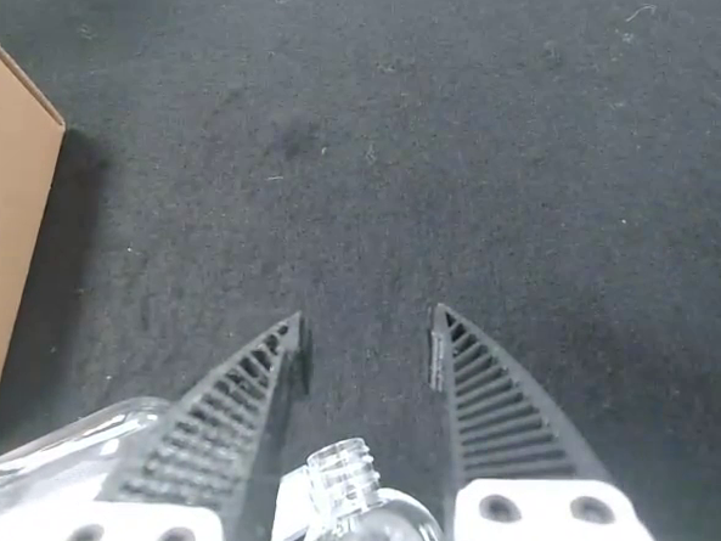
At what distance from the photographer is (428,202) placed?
22.6cm

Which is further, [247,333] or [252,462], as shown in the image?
[247,333]

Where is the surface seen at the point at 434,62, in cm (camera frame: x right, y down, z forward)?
(3.5, -9.8, 25.9)

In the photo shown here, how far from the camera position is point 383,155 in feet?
0.784

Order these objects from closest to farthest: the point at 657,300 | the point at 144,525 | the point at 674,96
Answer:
the point at 144,525 → the point at 657,300 → the point at 674,96

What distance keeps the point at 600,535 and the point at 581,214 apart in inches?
6.26

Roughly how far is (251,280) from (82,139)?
12.2 centimetres

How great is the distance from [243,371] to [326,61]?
0.653 feet

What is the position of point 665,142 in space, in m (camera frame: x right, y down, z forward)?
(0.124, -0.052, 0.223)

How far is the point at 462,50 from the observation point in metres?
0.260

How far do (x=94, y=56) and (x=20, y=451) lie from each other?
20.5cm

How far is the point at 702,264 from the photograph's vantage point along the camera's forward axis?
199 millimetres

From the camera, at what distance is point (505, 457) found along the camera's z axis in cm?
9.1

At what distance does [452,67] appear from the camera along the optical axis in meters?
0.256

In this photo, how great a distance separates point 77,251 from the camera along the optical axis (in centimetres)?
23.8

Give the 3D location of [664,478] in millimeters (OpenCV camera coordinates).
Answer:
(93, 64, 170)

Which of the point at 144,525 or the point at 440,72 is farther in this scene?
the point at 440,72

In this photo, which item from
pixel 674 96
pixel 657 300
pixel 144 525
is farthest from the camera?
pixel 674 96

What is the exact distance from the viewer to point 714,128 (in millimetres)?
223

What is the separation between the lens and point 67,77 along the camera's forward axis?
28.8 cm

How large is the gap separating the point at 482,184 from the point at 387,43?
0.095 metres

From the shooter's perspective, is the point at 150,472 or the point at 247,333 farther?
the point at 247,333

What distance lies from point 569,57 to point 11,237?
25.2 cm
